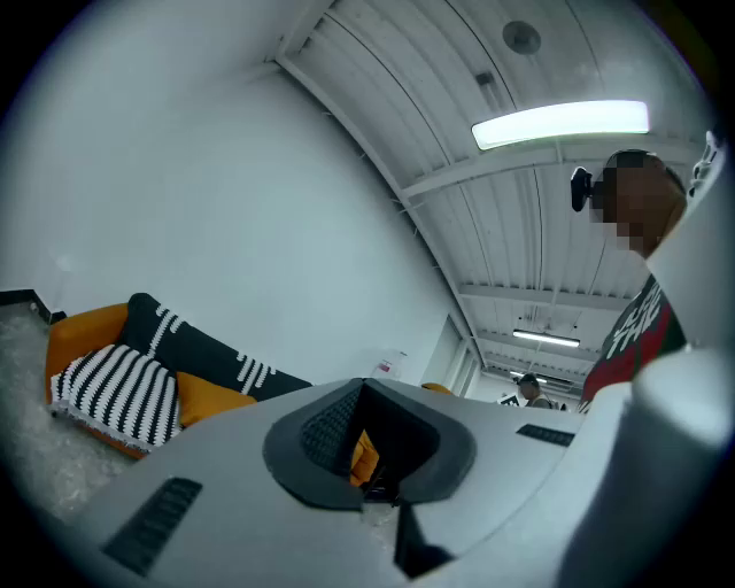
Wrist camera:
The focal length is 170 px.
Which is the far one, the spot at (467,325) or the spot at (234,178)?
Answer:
spot at (467,325)
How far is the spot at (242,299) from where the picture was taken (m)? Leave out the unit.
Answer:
0.91
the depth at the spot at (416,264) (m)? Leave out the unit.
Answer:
1.92
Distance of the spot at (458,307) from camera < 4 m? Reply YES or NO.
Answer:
YES
